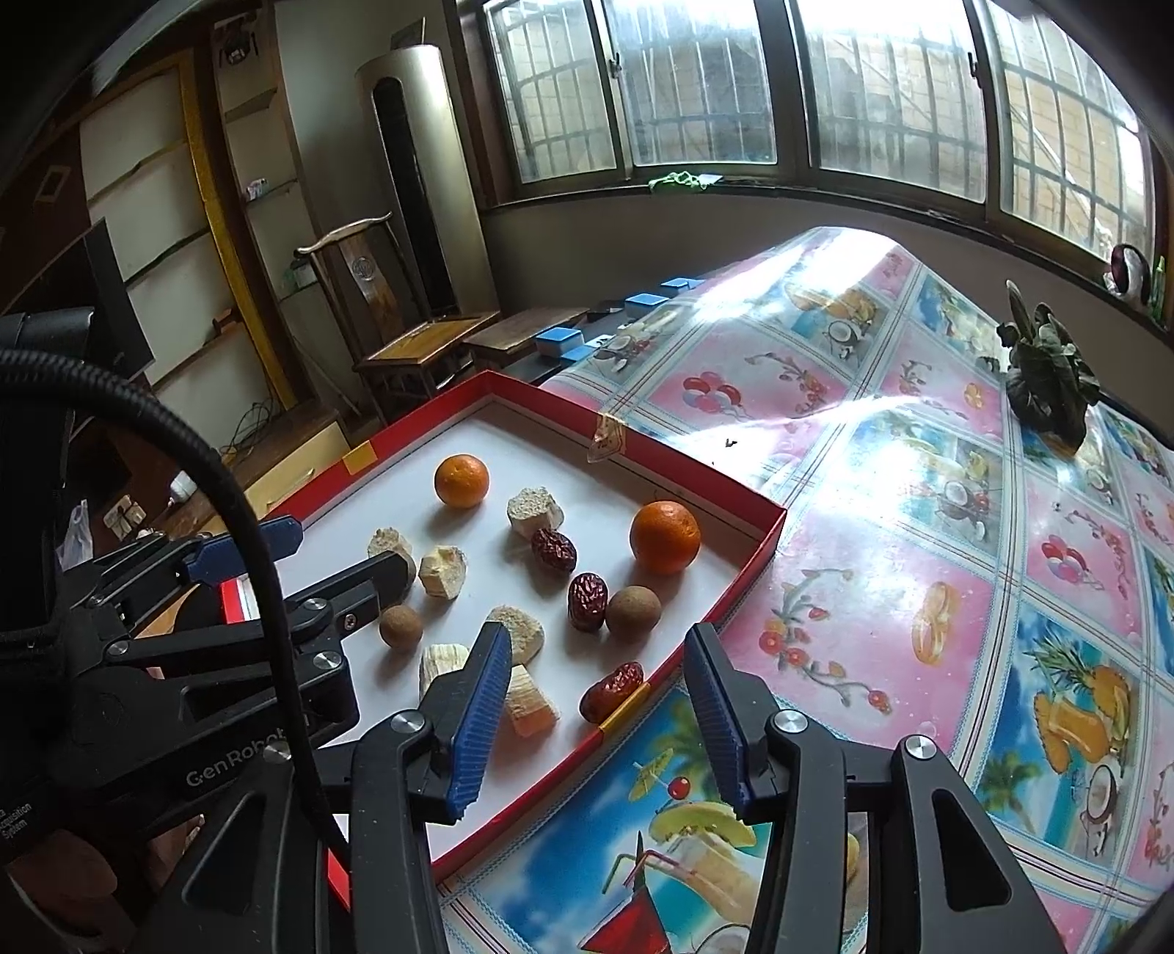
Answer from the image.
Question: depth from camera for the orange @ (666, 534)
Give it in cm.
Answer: 20.6

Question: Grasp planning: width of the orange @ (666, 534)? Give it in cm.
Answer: 3.4

